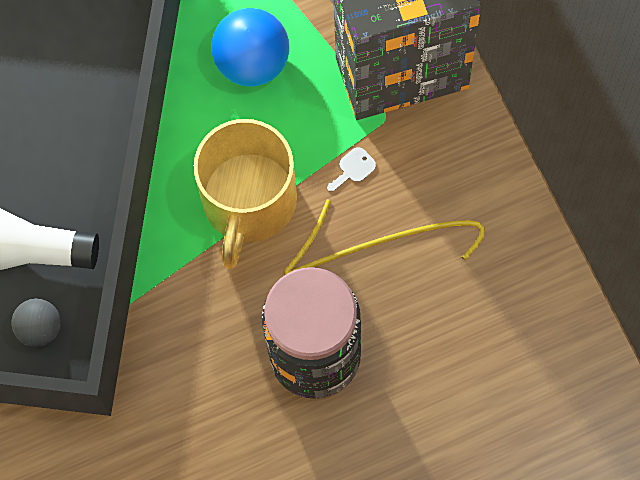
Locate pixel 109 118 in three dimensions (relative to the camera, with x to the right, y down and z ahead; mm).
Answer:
(-183, -105, 1480)

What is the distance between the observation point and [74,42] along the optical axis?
150.3 cm

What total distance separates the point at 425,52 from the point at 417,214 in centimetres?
14.7

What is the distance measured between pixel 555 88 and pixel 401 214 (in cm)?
56.2

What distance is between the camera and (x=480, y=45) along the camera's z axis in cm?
220.1

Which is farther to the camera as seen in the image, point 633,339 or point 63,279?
point 633,339

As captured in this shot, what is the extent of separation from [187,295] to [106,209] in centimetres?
10.4

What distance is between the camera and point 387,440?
139.0 centimetres

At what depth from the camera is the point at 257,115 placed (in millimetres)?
1480

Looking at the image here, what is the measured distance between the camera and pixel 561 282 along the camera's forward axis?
142.8 centimetres

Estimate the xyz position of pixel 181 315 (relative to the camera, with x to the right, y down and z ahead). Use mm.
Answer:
(-116, 63, 1427)

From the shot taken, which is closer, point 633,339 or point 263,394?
point 263,394

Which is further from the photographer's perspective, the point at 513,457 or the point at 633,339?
the point at 633,339

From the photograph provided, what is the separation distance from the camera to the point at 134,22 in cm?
150.8

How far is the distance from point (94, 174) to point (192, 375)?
0.647 feet

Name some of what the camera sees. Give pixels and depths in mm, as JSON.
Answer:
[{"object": "key", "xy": [354, 168], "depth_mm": 1461}, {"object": "jar", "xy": [312, 332], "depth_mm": 1278}]

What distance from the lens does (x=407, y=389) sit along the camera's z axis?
4.601 feet

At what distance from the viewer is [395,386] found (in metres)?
1.403
